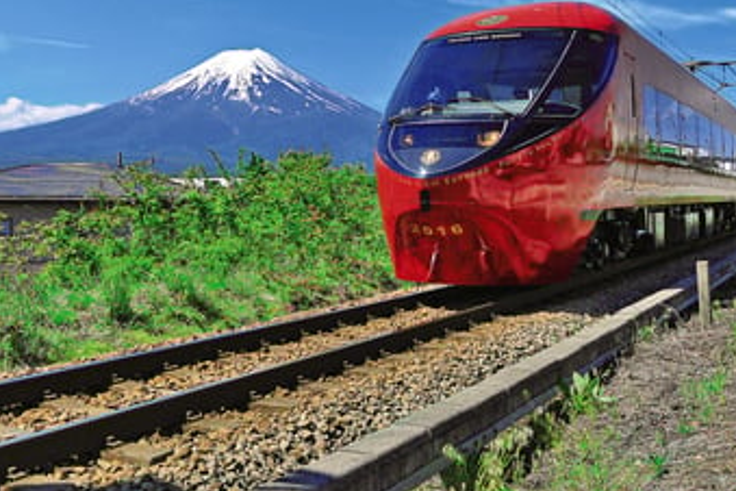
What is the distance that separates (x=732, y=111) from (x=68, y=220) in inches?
638

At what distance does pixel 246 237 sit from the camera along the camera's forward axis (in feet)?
45.1

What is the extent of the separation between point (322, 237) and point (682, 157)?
20.9ft

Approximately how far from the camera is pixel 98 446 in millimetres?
5094

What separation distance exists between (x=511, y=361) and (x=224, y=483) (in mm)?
3850

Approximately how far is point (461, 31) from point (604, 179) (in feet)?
8.20

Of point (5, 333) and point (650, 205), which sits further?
point (650, 205)

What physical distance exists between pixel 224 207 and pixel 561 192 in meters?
5.87

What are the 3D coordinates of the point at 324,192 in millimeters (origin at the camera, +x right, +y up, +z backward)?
(-758, 930, -15804)

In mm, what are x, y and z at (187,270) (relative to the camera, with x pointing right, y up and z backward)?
(-2383, -326, -12013)

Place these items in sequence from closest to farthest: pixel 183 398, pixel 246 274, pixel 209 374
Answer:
pixel 183 398, pixel 209 374, pixel 246 274

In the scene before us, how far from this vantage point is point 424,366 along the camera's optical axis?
25.0 feet

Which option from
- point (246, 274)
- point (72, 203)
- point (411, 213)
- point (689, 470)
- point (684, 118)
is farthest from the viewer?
point (72, 203)

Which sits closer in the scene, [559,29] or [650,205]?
[559,29]

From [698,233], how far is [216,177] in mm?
10065

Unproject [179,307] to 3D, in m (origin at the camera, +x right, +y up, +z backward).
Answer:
(-2.17, -0.71, -10.48)

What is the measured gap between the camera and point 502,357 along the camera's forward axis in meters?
8.08

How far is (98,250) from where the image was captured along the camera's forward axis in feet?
39.7

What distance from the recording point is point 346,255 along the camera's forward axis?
1440 cm

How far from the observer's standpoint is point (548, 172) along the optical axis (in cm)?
986

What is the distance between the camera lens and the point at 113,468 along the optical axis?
479 cm

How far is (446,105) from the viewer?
10.4 metres

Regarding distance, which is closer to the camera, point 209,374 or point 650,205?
point 209,374
